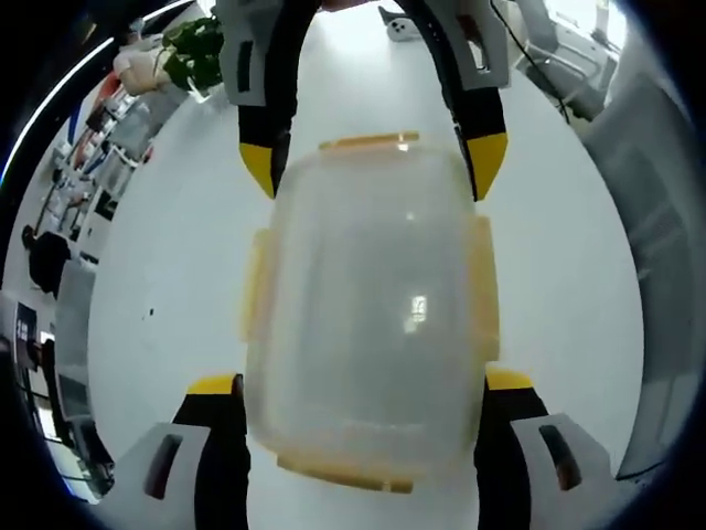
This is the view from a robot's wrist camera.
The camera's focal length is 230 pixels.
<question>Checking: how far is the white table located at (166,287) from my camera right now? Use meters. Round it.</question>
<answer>0.23 m</answer>
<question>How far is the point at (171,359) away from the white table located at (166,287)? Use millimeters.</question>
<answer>95 mm</answer>
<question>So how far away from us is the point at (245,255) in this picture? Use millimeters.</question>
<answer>206 mm</answer>
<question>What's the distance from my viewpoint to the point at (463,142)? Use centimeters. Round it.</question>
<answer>9 cm</answer>
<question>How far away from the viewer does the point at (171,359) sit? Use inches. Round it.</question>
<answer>8 in</answer>
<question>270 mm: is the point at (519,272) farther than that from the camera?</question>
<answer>no</answer>
